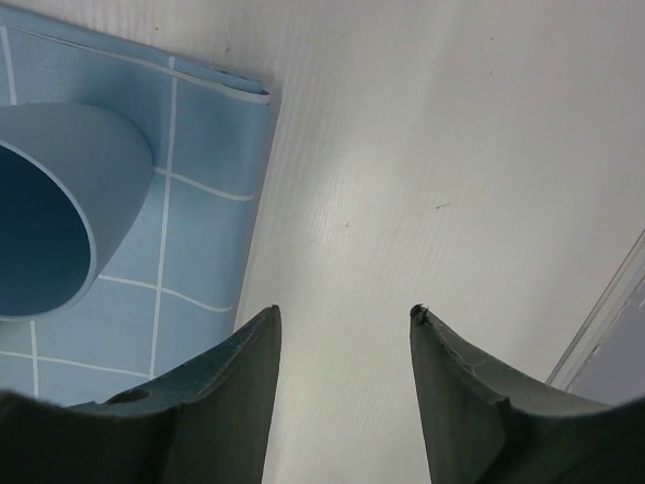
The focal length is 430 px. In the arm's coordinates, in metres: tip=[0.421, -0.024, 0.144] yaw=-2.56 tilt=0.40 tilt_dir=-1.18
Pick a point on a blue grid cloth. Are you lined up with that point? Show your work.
Blue grid cloth: pixel (161, 303)
Spot straight below the gripper: (329, 191)
Error right in the picture ≈ -0.118 m
Error up in the picture ≈ -0.077 m
Picture right, in the arm's axes = (cos(yaw), sin(yaw)) = (cos(-2.56), sin(-2.56)) = (-0.836, -0.549)
Picture up, in the arm's axes = (-sin(yaw), cos(yaw)) = (0.549, -0.836)
Move = error right * picture right + error up * picture up = -0.118 * (-0.836, -0.549) + (-0.077) * (0.549, -0.836) = (0.056, 0.129) m
Goal = tip + move = (0.421, -0.024) + (0.056, 0.129) = (0.477, 0.105) m
Length of the move = sqrt(0.056^2 + 0.129^2) = 0.141 m
Lined up (within 0.02 m)? 0.141 >= 0.02, so no
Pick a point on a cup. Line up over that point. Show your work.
Cup: pixel (77, 164)
Spot straight below the gripper: (329, 191)
Error right in the picture ≈ -0.097 m
Error up in the picture ≈ 0.043 m
Picture right, in the arm's axes = (cos(yaw), sin(yaw)) = (cos(-2.56), sin(-2.56)) = (-0.836, -0.549)
Picture up, in the arm's axes = (-sin(yaw), cos(yaw)) = (0.549, -0.836)
Move = error right * picture right + error up * picture up = -0.097 * (-0.836, -0.549) + 0.043 * (0.549, -0.836) = (0.105, 0.017) m
Goal = tip + move = (0.421, -0.024) + (0.105, 0.017) = (0.526, -0.007) m
Length of the move = sqrt(0.105^2 + 0.017^2) = 0.106 m
Lined up to begin with (within 0.02 m)? 0.106 >= 0.02, so no
